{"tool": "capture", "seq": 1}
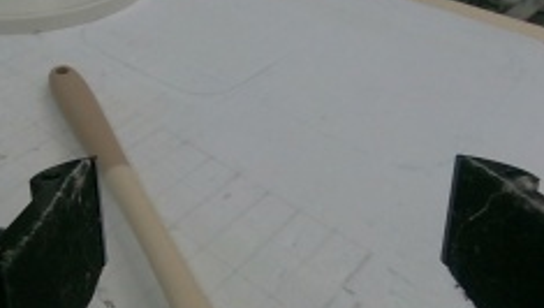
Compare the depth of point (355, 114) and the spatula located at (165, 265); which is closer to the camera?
the spatula located at (165, 265)
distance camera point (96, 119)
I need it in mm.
273 mm
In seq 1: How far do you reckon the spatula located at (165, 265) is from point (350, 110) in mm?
160 mm
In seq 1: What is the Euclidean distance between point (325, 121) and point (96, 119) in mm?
133 mm
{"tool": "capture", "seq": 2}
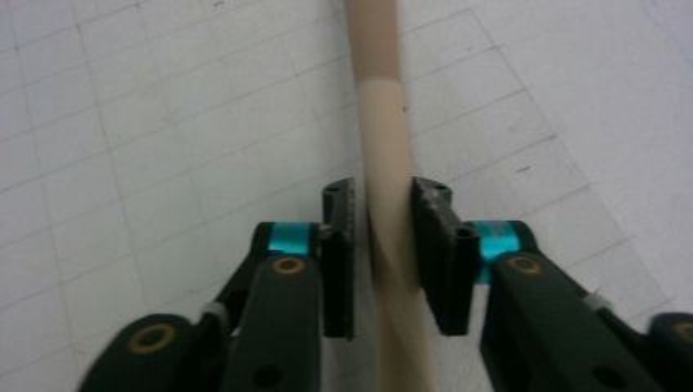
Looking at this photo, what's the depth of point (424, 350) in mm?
86 mm
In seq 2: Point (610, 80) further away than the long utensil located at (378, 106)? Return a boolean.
true
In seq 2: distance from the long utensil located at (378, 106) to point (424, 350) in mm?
65 mm
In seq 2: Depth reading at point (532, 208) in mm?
112 mm
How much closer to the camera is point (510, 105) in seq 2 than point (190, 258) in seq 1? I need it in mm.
97 mm
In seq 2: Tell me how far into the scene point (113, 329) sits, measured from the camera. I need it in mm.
106 mm
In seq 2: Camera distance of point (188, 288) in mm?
109 mm
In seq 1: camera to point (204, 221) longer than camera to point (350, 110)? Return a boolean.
false
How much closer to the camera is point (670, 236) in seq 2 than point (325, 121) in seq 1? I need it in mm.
196 mm
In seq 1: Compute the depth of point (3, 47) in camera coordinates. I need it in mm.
347 mm
